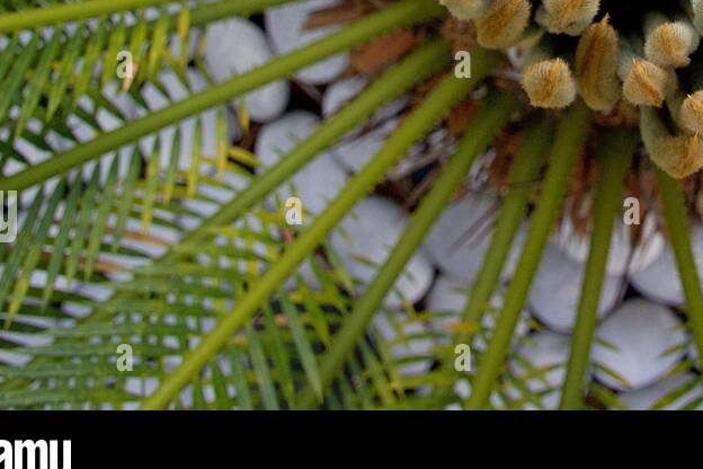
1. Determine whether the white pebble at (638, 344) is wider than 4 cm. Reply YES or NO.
YES
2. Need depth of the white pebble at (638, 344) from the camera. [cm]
about 116.1 cm
